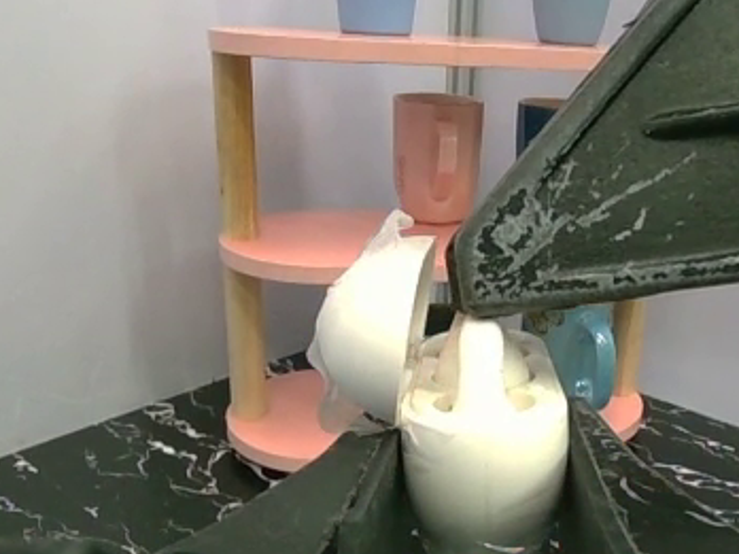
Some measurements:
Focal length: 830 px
The camera sees the spot at (x=183, y=32) at a depth of 30.8 inches.
In terms of distance to the camera, between the spot at (x=370, y=289) and the spot at (x=170, y=378) the larger belongs to the spot at (x=170, y=378).
The depth at the spot at (x=430, y=361) is 4.8 inches.
